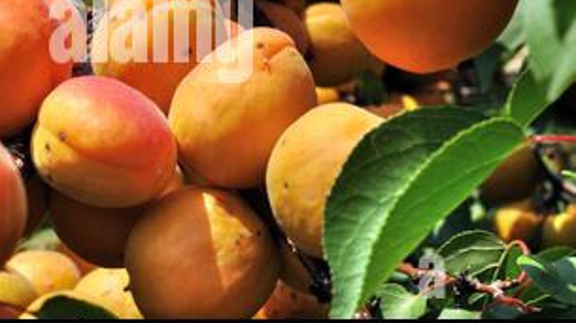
1. Give the depth of the spot at (101, 91) relative to the camera. Measure in cm. Round it.
40cm.
2. I wonder if the green leaf at (405, 191) is further away from the camera than the spot at (276, 65).
No.
3. How far does the spot at (348, 227) lie from the point of view of this shot? Measure in cm. Round it.
37cm.
4. What depth would a depth sensor at the camera report for the spot at (372, 267)? Measure in cm. Round it.
36cm.
5. For the log: distance between the green leaf at (405, 191) and the spot at (276, 65)? Measure in cm. Round it.
7cm.
